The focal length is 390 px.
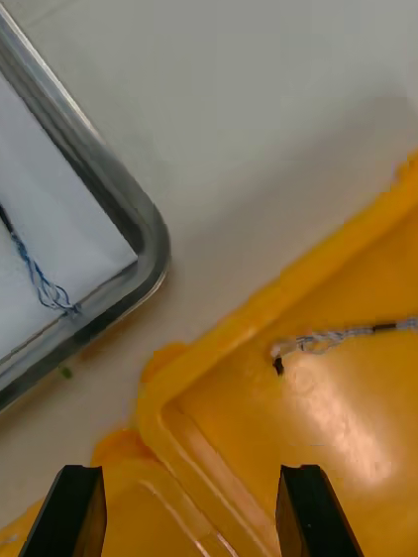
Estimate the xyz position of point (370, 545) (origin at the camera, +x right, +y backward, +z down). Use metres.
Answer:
(0.135, -0.324, 0.223)

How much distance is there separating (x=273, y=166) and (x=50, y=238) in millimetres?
165

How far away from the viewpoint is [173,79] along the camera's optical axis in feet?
0.88

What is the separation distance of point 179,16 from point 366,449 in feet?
1.16

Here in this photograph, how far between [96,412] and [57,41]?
9.86 inches

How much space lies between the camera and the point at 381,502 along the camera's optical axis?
1.059ft

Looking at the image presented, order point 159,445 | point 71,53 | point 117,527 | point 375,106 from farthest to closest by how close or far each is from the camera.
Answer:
point 375,106
point 117,527
point 71,53
point 159,445

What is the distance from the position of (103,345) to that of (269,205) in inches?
6.13

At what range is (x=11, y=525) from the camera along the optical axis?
0.26 meters

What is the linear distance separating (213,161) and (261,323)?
0.408 ft

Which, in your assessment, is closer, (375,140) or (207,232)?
(207,232)

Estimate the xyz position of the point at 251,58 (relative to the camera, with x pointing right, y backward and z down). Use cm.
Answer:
(3.0, -27.9, -15.5)

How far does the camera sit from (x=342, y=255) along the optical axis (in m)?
0.23

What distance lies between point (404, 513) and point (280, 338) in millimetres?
192

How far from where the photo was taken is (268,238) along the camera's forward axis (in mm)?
291

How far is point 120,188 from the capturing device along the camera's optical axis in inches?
10.05

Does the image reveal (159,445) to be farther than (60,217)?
No

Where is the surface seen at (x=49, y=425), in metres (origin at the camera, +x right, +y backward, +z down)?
(-0.111, -0.264, 0.103)

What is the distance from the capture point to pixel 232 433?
0.29 meters

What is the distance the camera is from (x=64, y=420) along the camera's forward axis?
267 mm

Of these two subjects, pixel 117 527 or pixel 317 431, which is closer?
pixel 117 527

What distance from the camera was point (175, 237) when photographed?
275 mm

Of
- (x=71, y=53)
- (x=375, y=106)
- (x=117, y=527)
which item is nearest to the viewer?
(x=71, y=53)
